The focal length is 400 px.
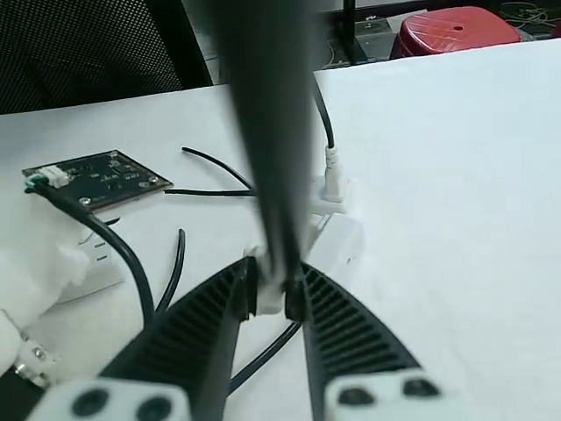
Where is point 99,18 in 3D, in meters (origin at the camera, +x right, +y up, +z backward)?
(-0.198, 0.209, -0.451)

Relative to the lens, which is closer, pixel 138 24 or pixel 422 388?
pixel 422 388

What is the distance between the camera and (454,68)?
373mm

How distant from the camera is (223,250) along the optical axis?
0.274 meters

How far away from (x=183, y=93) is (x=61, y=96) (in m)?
0.228

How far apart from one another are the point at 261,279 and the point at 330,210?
0.468 ft

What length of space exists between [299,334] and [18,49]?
47.9cm

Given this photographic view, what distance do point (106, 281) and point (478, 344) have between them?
22.7cm

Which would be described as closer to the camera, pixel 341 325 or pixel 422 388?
pixel 422 388

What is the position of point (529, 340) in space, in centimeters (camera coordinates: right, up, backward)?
(13.4, -7.2, -21.1)

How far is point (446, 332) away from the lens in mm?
219

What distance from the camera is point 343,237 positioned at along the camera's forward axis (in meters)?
0.234

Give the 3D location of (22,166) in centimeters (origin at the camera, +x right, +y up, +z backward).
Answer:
(-23.1, 3.5, -36.5)

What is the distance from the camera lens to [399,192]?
11.27 inches

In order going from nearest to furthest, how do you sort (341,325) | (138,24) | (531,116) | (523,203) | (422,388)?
(422,388) < (341,325) < (523,203) < (531,116) < (138,24)

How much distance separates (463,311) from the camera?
0.740 ft

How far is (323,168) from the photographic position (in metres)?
0.310

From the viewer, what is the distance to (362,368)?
84 millimetres

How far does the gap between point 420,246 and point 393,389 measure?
19.4 centimetres

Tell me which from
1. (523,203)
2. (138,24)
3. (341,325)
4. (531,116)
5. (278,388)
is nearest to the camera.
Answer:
(341,325)

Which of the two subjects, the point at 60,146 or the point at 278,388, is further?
the point at 60,146

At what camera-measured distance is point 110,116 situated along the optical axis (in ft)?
1.294

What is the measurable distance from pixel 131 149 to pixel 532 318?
324 millimetres
